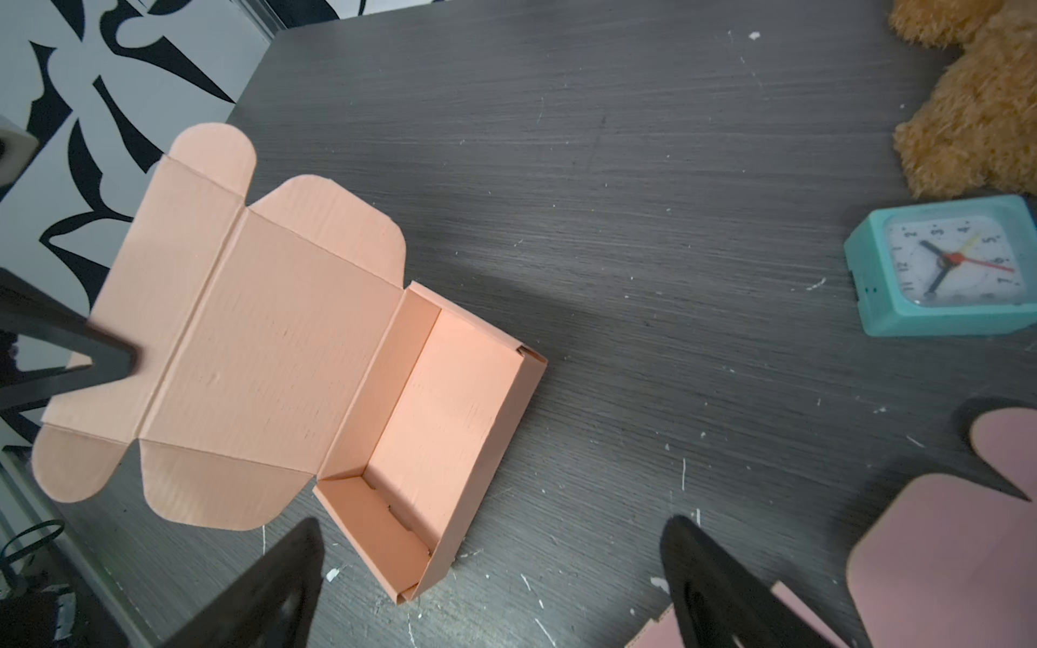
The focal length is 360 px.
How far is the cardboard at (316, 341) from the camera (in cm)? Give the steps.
Actual size ≈ 21.2 cm
Opposite edges: (231, 528), (376, 210)
Size in pixels = √((376 − 231)² + (528 − 210)²) = 349 px
Distance from the camera = focal length × actual size / size in pixels = 360 × 21.2 / 349 = 21.9 cm
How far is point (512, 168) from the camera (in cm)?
33.9
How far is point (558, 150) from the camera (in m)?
0.33
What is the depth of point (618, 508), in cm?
22.0
